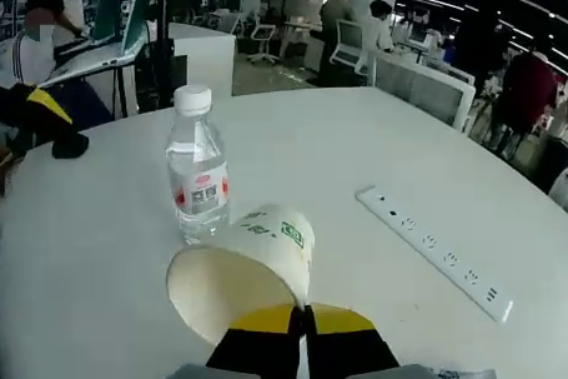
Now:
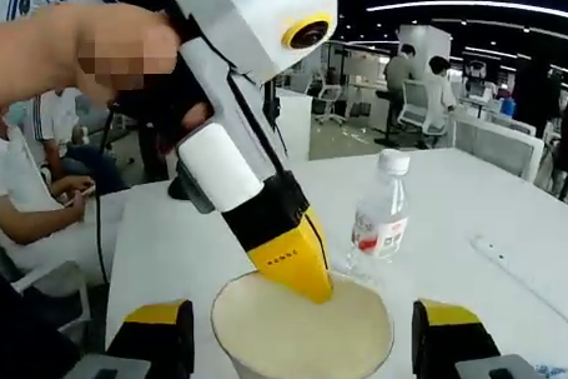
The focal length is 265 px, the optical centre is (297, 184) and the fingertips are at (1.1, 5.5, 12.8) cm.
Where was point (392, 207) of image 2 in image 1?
[195, 154]
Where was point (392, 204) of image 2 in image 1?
[195, 150]
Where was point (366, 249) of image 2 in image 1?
[180, 205]
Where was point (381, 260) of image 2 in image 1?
[200, 218]
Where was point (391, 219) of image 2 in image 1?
[195, 169]
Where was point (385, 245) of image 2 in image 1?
[195, 201]
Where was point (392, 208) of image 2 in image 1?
[195, 155]
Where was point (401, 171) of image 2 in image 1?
[200, 110]
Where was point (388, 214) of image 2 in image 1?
[191, 163]
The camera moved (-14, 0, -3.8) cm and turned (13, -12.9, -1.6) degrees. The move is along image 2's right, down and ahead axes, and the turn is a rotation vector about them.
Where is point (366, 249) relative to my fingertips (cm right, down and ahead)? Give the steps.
In image 1: (180, 205)
Lens distortion: too large to triangulate
Estimated depth ≈ 29.1 cm
Right of the camera ≈ 7.9 cm
Down from the camera ≈ 7.5 cm
From the fingertips = (right, down, depth) − fingertips = (7.9, 7.5, 29.1) − (1.1, 5.5, 12.8) = (6.8, 2.0, 16.3) cm
Between the fingers? no
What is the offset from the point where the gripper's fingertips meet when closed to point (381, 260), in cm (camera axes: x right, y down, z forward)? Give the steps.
In image 1: (200, 218)
Lens distortion: too large to triangulate
Estimated depth ≈ 29.1 cm
Right of the camera ≈ 9.9 cm
Down from the camera ≈ 8.9 cm
From the fingertips = (right, down, depth) − fingertips = (9.9, 8.9, 29.1) − (1.1, 5.5, 12.8) = (8.8, 3.4, 16.3) cm
Between the fingers? no
